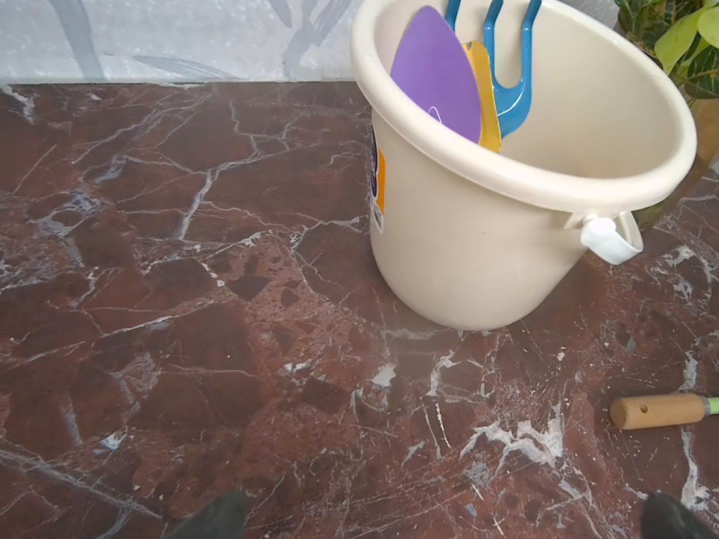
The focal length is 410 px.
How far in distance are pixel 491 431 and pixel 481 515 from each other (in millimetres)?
54

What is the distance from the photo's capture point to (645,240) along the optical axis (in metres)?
0.419

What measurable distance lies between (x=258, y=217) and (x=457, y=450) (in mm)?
255

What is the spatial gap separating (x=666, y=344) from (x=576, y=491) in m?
0.178

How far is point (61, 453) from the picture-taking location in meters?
0.277

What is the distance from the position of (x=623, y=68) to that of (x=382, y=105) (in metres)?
0.204

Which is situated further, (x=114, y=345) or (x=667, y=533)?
(x=114, y=345)

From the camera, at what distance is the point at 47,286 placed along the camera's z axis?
1.122 feet

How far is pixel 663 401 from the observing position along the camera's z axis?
11.15 inches

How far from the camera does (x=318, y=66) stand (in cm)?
55.4

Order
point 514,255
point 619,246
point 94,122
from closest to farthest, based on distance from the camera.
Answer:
point 619,246 < point 514,255 < point 94,122

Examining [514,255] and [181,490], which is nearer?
[514,255]

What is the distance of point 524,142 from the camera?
359mm

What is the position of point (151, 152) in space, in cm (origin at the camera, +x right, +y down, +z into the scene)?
(-18.7, -10.1, 42.9)

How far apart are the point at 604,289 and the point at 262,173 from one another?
360 millimetres

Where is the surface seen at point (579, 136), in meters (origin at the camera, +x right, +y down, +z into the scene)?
(0.184, -0.104, 0.313)

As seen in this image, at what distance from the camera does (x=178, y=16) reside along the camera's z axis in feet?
1.596

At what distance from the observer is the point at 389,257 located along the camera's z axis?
31.7 cm

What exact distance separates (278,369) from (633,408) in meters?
0.272

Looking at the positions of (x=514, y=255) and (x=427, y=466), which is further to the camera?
(x=427, y=466)

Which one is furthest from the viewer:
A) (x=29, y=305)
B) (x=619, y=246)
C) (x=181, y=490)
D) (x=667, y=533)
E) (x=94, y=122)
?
(x=94, y=122)

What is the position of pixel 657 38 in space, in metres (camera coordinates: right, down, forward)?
(0.241, -0.177, 0.295)

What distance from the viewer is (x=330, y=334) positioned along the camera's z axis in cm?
33.0
